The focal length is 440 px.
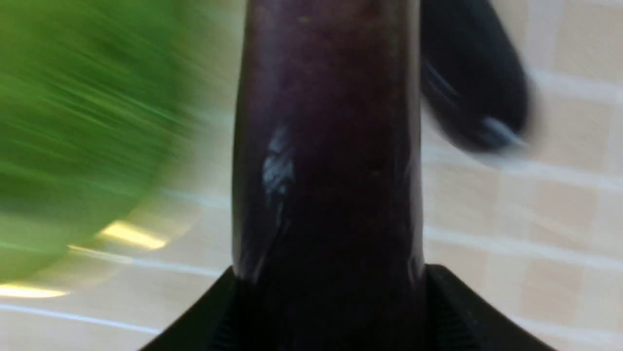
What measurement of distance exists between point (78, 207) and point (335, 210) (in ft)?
0.472

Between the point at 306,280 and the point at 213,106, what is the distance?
4.57 inches

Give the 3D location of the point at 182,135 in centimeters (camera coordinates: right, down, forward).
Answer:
(-5.8, -2.0, 18.6)

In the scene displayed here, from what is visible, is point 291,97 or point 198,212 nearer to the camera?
point 291,97

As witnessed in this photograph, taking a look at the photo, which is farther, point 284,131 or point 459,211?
point 459,211

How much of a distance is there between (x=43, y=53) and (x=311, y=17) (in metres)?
0.122

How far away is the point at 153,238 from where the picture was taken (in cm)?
20.3

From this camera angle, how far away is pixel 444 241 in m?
0.219

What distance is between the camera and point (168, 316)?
0.720 feet

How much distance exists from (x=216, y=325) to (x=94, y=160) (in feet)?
0.409

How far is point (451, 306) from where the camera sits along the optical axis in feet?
0.299

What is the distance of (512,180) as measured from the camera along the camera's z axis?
0.211 m

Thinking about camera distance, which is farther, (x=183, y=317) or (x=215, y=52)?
(x=215, y=52)

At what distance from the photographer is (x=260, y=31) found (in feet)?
0.300

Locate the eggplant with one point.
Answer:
[331,146]

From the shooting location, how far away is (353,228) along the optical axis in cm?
8.7

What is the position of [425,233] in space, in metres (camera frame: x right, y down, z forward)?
(0.051, 0.024, 0.217)

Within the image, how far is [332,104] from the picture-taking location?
0.087 m

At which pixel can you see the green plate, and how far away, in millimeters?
[73, 97], 168 millimeters
